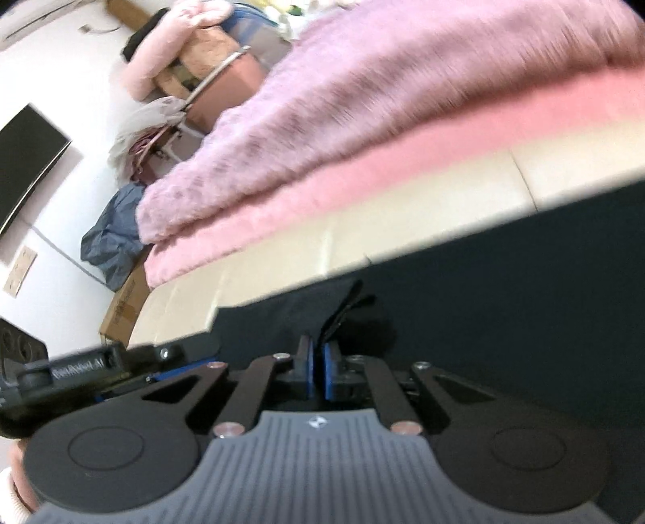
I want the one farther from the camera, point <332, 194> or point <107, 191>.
point <107, 191>
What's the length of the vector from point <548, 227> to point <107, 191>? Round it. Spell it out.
seventy-two inches
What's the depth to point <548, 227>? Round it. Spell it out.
six inches
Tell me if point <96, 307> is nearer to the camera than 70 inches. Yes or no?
yes
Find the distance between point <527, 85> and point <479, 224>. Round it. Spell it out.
eight inches
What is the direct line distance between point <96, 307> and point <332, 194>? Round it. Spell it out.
fifty-seven inches
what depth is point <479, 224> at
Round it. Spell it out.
eight inches
